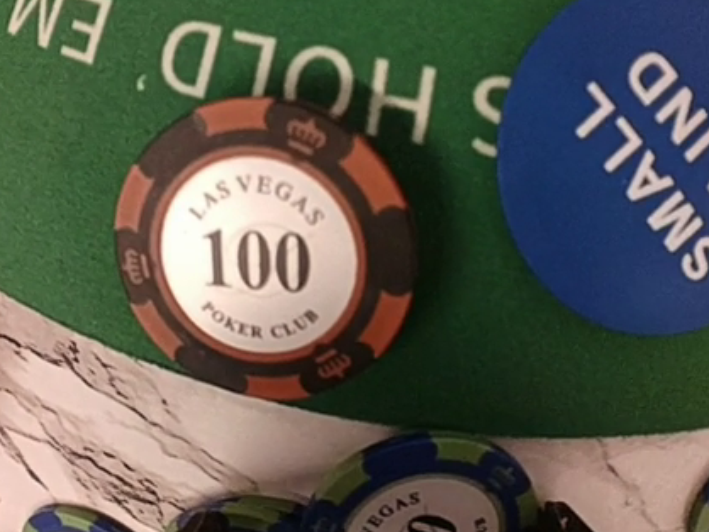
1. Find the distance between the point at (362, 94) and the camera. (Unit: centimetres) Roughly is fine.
7cm or so.
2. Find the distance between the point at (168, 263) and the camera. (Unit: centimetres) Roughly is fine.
7cm or so.
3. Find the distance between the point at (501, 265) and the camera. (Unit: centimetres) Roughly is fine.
8cm or so.
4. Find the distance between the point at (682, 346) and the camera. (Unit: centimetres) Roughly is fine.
8cm or so.
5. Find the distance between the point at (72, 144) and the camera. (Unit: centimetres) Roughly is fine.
8cm or so.
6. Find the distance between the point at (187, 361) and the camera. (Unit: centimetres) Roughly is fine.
8cm or so.
